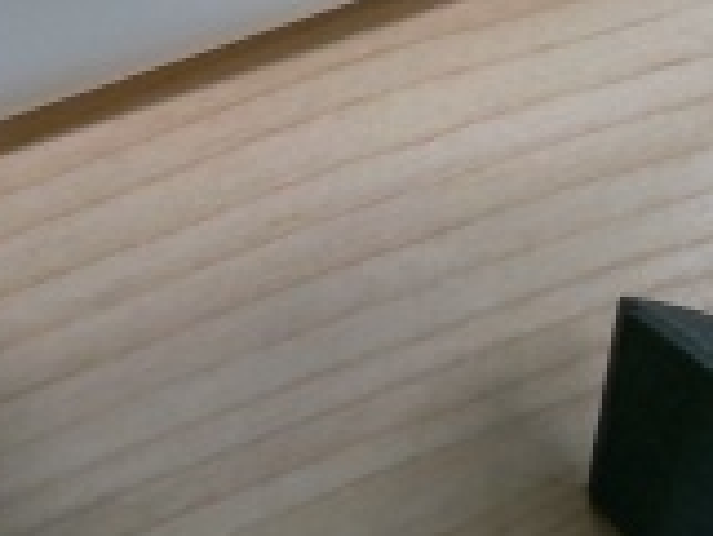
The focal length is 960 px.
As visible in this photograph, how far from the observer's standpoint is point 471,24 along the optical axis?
0.145 metres

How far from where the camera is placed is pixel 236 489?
4.11 inches

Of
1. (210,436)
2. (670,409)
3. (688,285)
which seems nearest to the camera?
(670,409)

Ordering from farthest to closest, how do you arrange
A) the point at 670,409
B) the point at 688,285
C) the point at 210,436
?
1. the point at 688,285
2. the point at 210,436
3. the point at 670,409

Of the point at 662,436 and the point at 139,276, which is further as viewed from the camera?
the point at 139,276

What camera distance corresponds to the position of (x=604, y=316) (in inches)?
4.87

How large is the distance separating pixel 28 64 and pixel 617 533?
84 millimetres

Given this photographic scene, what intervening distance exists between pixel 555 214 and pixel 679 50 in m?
0.036

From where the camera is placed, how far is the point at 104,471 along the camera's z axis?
0.337 ft

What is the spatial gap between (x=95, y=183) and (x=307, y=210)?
28 millimetres

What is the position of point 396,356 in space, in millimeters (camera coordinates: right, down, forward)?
(4, 10, 116)

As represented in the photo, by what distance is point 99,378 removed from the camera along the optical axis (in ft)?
0.354

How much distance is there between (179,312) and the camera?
0.374 ft

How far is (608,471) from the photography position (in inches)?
4.22

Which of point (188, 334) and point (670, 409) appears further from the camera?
point (188, 334)

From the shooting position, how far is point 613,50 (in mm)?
147

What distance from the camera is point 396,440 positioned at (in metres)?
0.111

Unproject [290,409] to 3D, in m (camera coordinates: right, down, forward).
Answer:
(-0.008, 0.016, 0.110)

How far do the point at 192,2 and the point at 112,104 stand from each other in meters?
0.022

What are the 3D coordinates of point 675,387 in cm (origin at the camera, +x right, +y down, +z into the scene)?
(2.6, 1.0, 8.5)

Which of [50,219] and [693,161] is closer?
[50,219]
